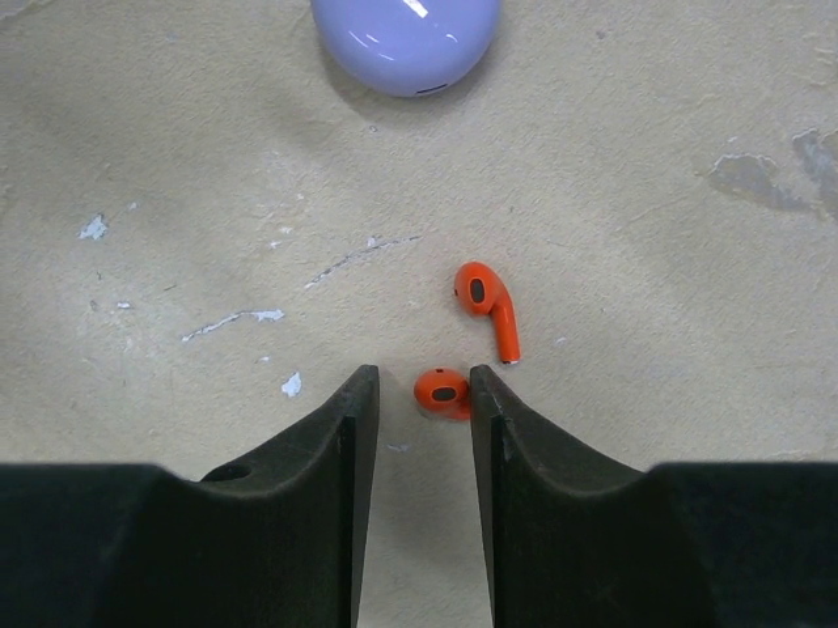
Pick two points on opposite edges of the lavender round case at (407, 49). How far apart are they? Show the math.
Actual size: about 4.2 cm
Endpoints: (326, 49), (487, 49)
Size in the image = 487 - 326 = 161 px
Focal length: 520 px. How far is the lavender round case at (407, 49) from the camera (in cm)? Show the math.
Depth = focal length * actual size / size in the image = 520 * 4.2 / 161 = 13.6 cm
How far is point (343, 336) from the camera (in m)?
0.15
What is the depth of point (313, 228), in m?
0.15
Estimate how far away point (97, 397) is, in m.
0.15
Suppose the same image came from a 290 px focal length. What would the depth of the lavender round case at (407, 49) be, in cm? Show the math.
Depth = focal length * actual size / size in the image = 290 * 4.2 / 161 = 7.6 cm
